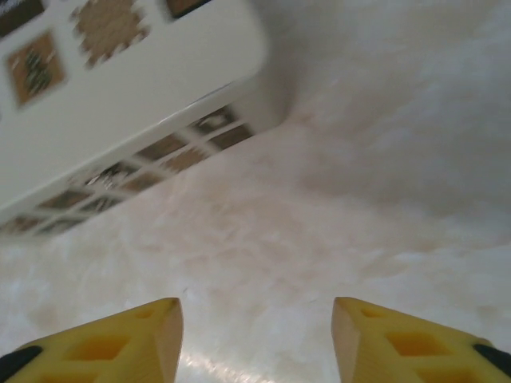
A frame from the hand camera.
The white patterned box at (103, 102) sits 16.3 centimeters from the camera.
